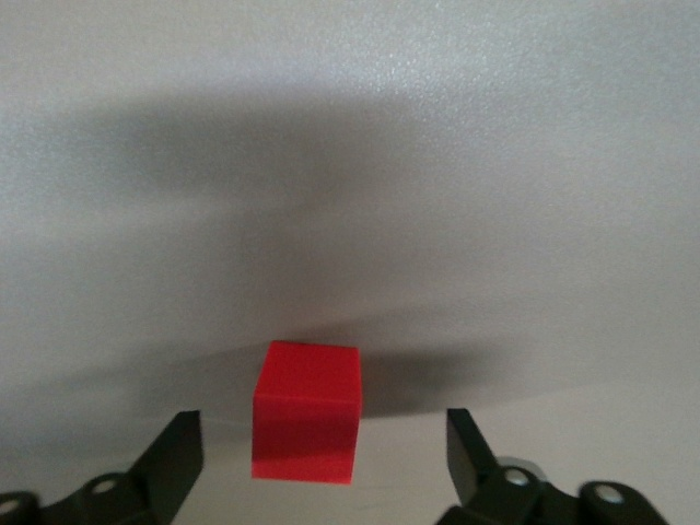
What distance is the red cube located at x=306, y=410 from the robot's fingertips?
Roughly 2.8 cm.

